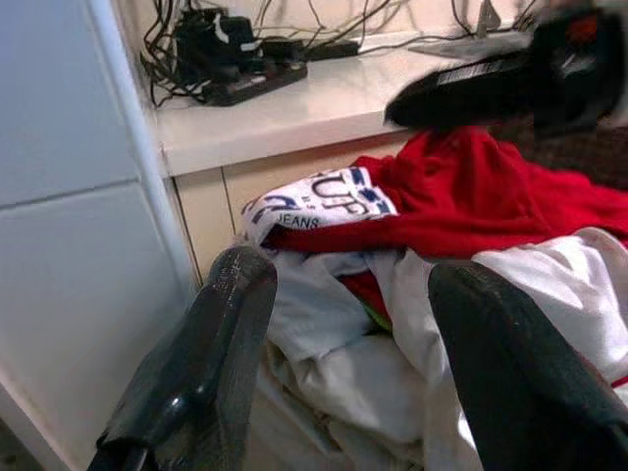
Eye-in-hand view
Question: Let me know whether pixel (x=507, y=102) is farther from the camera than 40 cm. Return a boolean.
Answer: false

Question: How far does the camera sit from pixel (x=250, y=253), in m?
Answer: roughly 0.093 m

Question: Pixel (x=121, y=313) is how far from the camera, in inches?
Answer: roughly 11.8 in

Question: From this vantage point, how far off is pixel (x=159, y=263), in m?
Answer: roughly 0.294 m

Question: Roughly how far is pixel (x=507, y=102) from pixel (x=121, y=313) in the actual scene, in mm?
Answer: roughly 289 mm

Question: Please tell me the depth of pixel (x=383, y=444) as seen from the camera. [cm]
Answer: roughly 26.1 cm

